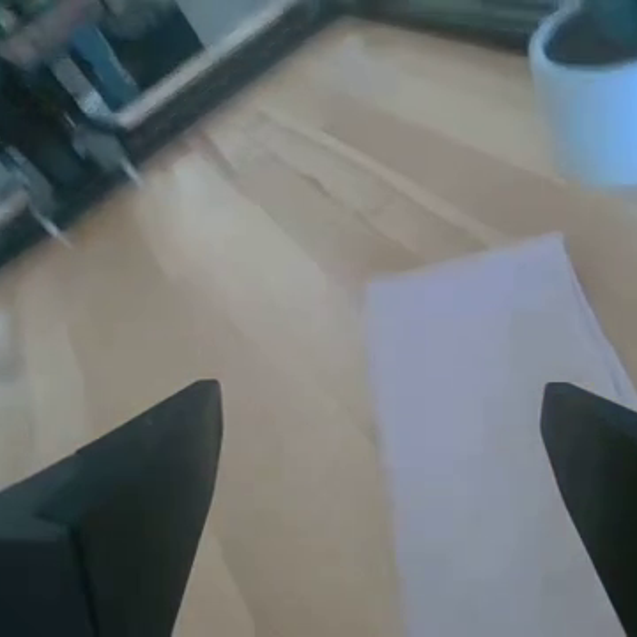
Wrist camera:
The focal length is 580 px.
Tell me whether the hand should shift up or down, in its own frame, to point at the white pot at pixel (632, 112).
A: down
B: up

B

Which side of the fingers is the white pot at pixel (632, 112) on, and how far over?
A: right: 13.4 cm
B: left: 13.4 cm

A

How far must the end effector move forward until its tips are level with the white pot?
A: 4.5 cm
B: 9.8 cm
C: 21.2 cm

C

